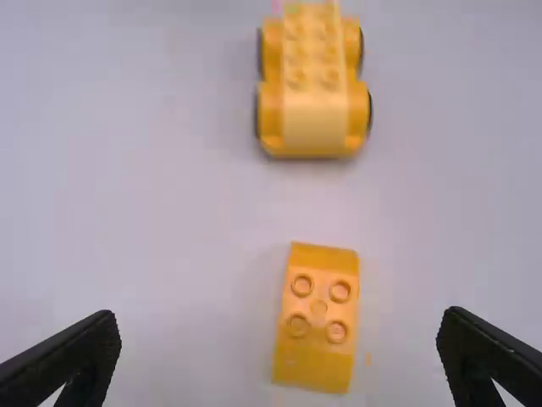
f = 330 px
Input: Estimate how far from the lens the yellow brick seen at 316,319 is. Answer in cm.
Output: It's about 13.1 centimeters away.
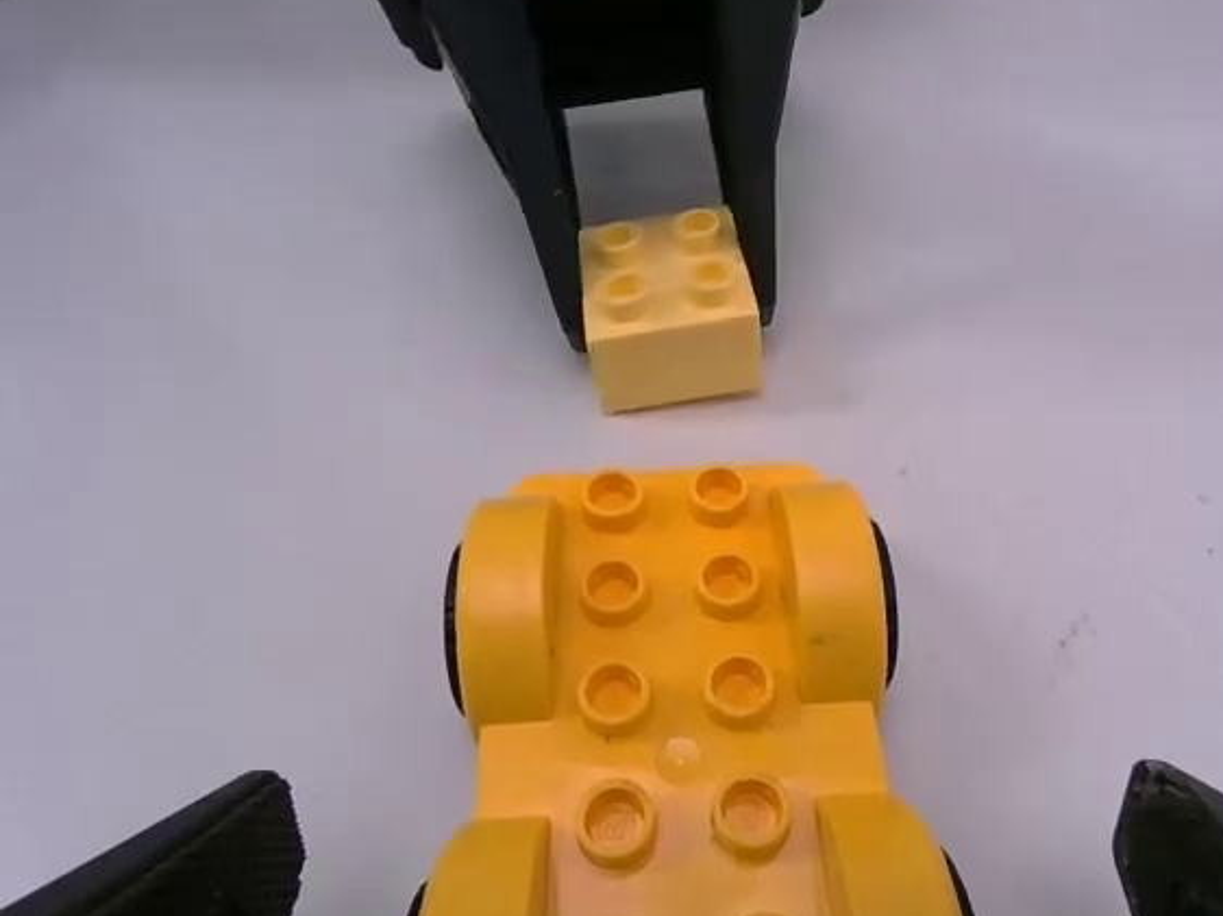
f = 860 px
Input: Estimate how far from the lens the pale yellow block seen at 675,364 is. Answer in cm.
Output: It's about 16.2 centimeters away.
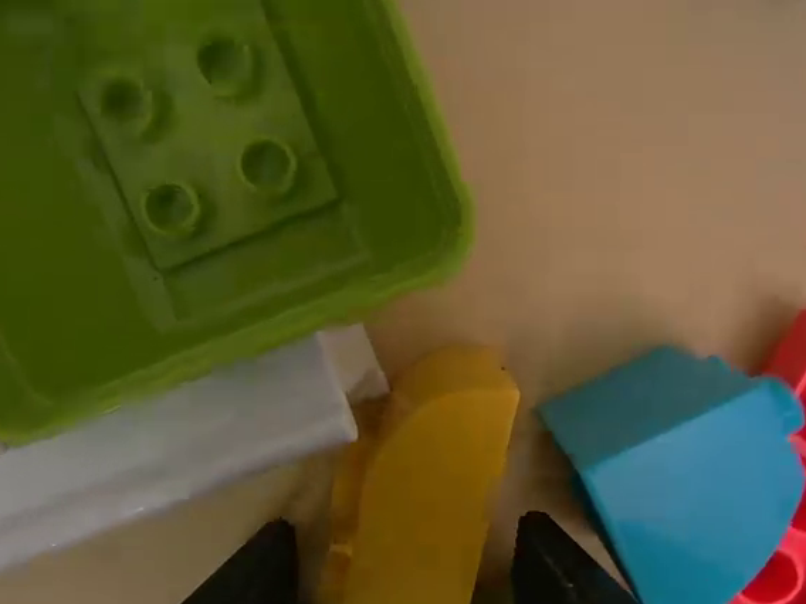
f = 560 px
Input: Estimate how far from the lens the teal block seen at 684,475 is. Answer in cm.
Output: It's about 8.0 centimeters away.
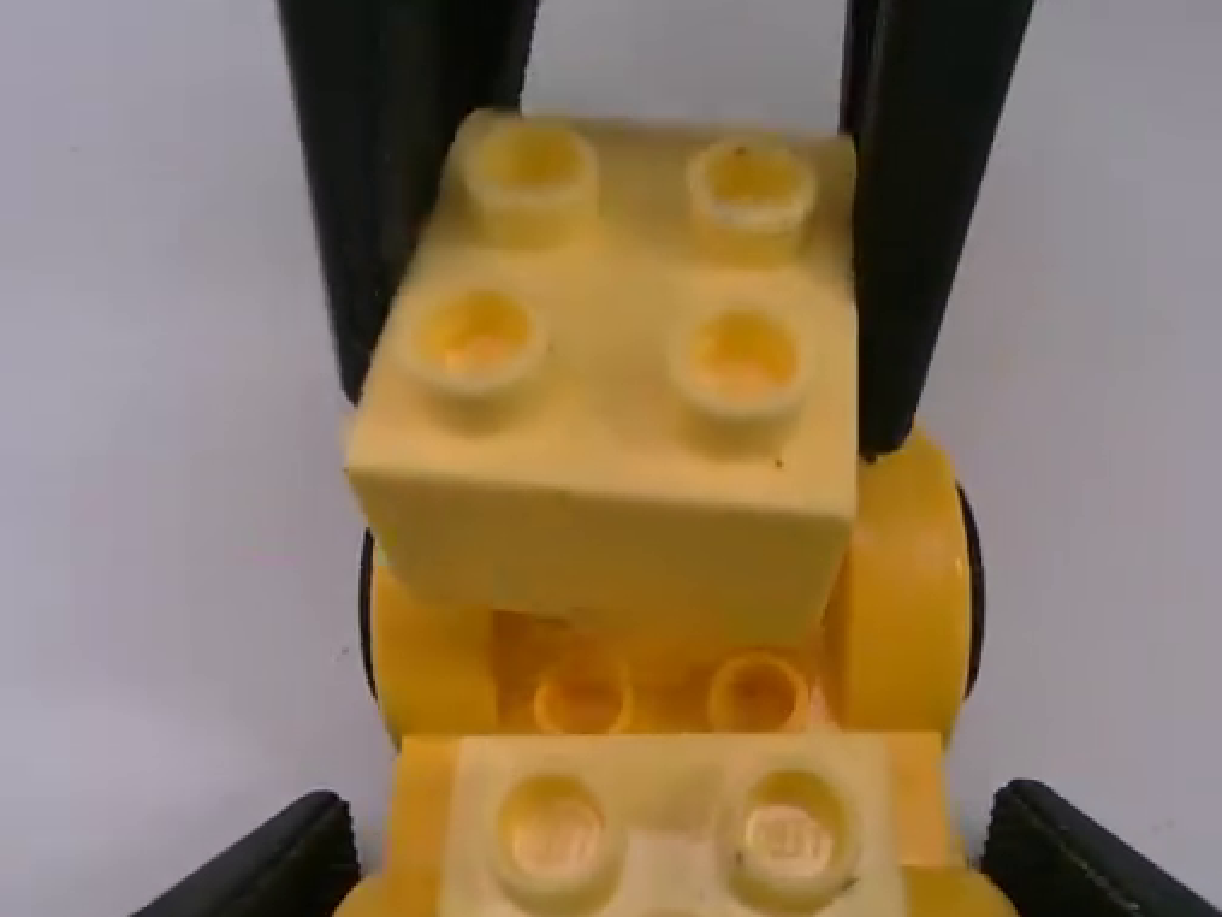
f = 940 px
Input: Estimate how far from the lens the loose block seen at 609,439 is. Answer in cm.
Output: It's about 6.1 centimeters away.
